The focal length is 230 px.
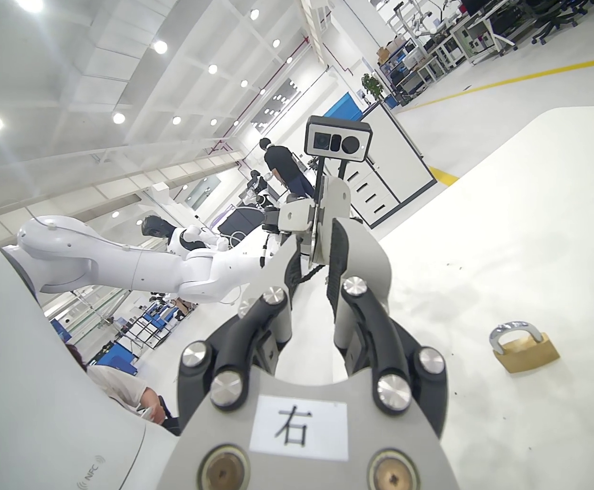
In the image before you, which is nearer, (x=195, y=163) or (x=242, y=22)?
(x=242, y=22)

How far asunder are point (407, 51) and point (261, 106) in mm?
3754

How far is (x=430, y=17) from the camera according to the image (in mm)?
4418

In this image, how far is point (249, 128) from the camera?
618.2 cm

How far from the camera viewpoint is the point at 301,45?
18.027 ft

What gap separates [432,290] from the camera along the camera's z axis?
328 mm

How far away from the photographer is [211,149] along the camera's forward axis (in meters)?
6.38

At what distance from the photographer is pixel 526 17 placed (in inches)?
103.11

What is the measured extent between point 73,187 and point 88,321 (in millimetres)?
2519

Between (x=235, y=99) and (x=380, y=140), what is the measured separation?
5276 millimetres

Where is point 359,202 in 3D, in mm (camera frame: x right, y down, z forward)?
(612, -408, 2134)

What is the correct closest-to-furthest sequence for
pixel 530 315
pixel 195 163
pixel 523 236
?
pixel 530 315
pixel 523 236
pixel 195 163

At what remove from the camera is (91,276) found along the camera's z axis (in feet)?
1.44

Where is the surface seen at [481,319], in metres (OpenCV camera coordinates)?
(0.211, 0.084, 0.246)

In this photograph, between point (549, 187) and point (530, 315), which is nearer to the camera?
point (530, 315)

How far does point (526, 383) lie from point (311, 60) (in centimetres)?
735.1

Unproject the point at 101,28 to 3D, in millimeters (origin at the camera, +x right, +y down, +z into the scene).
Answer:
(-2479, -2719, 2429)

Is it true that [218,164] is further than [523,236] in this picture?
Yes

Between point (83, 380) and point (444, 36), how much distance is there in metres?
6.90

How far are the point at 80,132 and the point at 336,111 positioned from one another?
415.3cm

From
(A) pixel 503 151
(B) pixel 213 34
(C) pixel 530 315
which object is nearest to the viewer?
(C) pixel 530 315

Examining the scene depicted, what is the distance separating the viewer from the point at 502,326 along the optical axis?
7.03 inches

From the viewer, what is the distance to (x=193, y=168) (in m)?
5.94
